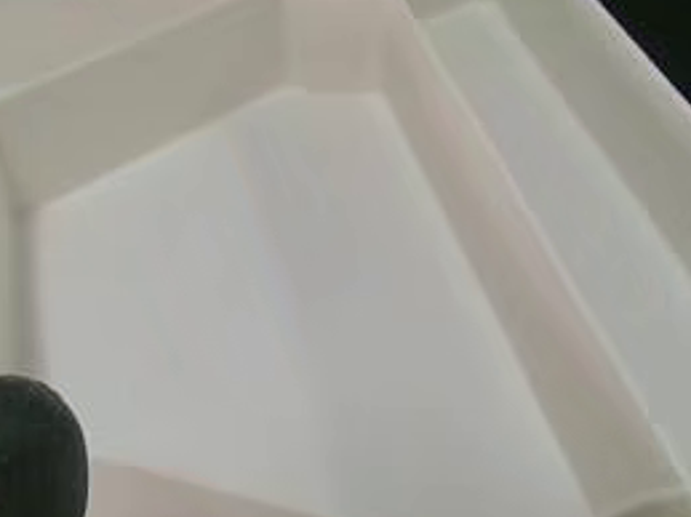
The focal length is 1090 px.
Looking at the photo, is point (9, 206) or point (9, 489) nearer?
point (9, 489)

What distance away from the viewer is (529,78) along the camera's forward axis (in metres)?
0.30

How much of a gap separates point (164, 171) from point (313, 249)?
0.167 feet

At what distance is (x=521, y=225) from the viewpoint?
8.81 inches

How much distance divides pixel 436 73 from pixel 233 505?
0.431 ft

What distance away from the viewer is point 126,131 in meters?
0.28

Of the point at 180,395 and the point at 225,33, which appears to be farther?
the point at 225,33

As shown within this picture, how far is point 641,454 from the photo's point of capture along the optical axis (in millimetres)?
176

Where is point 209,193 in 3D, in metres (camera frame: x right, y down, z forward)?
(-0.033, -0.016, 0.265)

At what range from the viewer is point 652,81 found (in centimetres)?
25.4

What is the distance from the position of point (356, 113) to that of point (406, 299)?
7.5cm

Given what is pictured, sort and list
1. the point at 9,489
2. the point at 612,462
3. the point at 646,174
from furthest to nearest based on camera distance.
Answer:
the point at 646,174 > the point at 612,462 > the point at 9,489

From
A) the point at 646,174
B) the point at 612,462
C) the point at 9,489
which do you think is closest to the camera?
the point at 9,489

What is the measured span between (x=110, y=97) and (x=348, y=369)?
0.341 feet

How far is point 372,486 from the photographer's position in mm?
187

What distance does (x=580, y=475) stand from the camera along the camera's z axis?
0.611ft

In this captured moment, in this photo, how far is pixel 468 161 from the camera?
247 mm

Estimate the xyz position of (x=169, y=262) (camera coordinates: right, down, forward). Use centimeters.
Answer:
(-4.0, 0.1, 24.4)

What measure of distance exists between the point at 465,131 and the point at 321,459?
0.301 ft

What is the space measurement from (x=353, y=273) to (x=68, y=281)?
0.06 meters

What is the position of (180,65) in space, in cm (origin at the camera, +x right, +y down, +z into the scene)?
(-4.3, -5.0, 28.4)

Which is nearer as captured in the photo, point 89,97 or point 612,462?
point 612,462

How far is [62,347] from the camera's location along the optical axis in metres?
0.22
